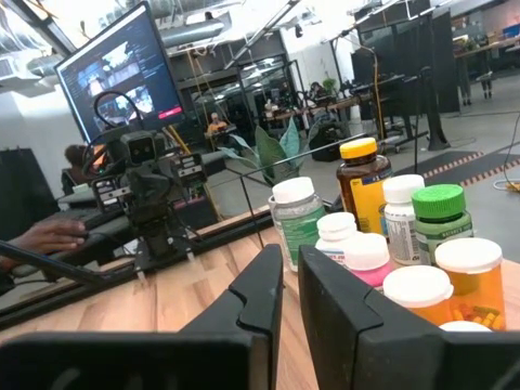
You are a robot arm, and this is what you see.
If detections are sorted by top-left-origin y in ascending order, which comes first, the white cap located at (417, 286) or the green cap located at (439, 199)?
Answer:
the green cap
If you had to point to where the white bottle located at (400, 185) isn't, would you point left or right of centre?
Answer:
left
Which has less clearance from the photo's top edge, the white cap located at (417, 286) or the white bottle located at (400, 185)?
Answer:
the white bottle
